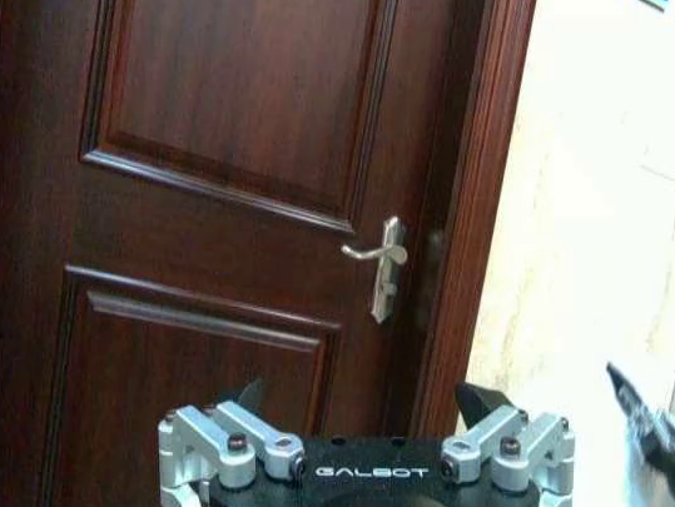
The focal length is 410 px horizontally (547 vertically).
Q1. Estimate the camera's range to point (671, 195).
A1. About 77.9 cm.

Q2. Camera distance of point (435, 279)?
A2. About 68.7 cm.

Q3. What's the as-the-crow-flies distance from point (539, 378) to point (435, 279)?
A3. About 25.3 cm.

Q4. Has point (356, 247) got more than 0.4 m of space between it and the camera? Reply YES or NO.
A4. YES.

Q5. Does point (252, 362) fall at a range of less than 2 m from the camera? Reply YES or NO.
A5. YES.

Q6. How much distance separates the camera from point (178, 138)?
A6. About 65.0 cm.

